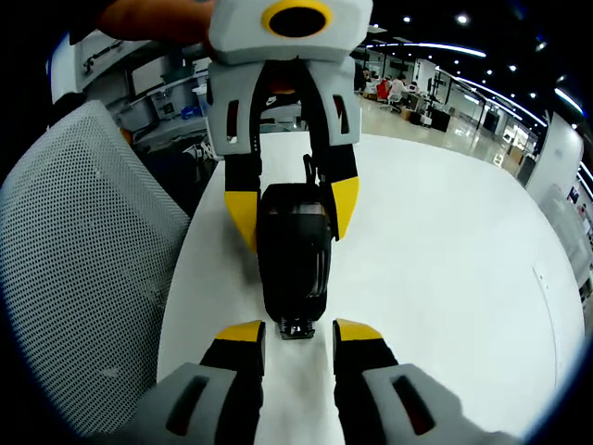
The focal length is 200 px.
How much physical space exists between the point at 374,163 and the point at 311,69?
10.72 inches

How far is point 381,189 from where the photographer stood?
10.72 inches

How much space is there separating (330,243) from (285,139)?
344 mm

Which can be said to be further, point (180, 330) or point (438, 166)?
point (438, 166)

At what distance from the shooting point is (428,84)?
3122 mm

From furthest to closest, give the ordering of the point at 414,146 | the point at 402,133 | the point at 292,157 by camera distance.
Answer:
the point at 402,133
the point at 414,146
the point at 292,157

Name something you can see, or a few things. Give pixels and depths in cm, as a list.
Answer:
- black tape measure [293, 249]: 11.1 cm

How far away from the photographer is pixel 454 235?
213 mm

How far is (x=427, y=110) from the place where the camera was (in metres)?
3.16

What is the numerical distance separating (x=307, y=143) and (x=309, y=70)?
0.976ft

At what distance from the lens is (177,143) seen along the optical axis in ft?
3.72

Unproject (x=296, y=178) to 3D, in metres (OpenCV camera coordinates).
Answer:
(-0.005, -0.075, 0.285)

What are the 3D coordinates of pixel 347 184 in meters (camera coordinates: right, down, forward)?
(0.033, -0.031, 0.129)

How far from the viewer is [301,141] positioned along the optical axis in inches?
15.12

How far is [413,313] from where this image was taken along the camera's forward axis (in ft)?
0.48

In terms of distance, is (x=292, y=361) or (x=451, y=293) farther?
(x=451, y=293)

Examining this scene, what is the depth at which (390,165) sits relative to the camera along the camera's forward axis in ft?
1.08

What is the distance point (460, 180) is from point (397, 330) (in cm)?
39.2
